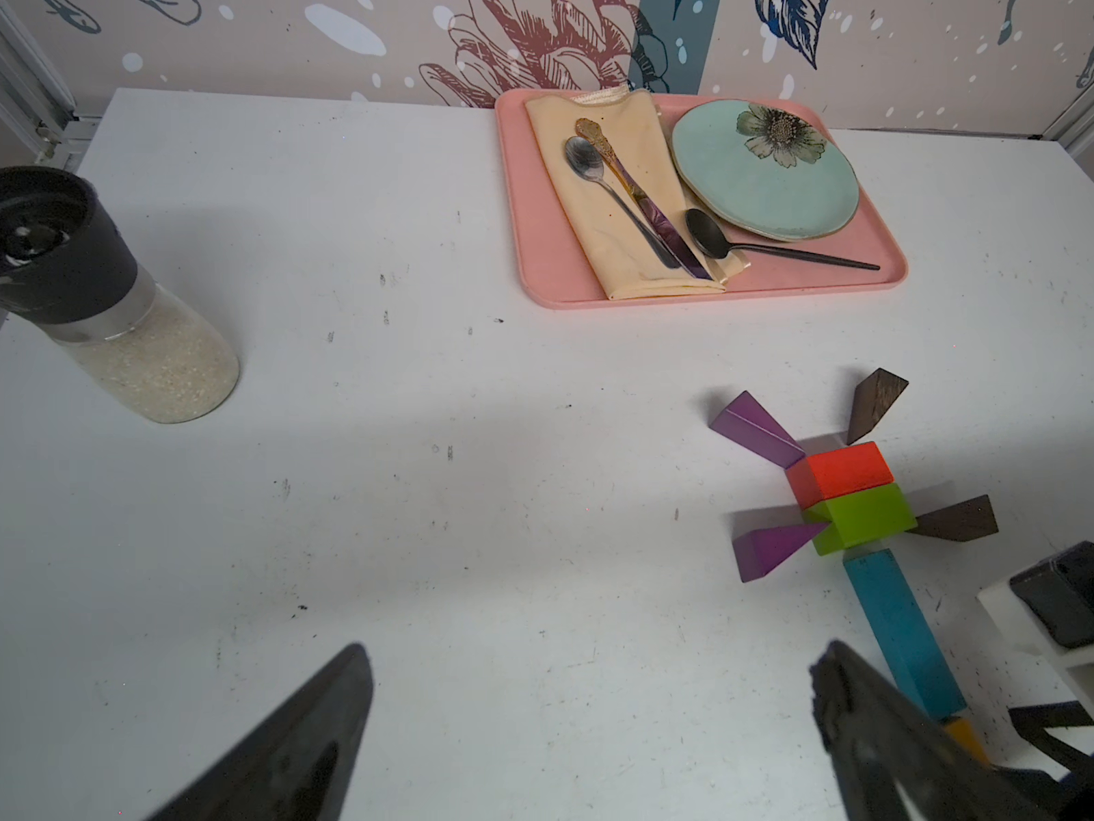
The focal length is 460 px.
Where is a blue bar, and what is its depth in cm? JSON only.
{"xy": [902, 633], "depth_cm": 29.2}
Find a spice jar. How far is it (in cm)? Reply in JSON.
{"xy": [81, 299], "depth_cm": 21.2}
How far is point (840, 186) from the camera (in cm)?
48.1
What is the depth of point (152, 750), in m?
0.223
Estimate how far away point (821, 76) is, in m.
0.550
